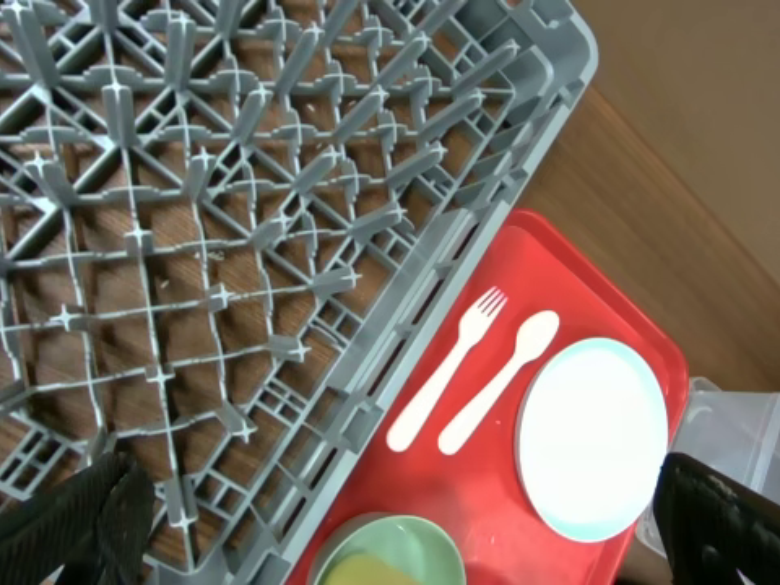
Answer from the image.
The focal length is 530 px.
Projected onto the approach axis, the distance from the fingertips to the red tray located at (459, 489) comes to 25.0 centimetres.
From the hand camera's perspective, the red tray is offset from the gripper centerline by 26.6 centimetres down.
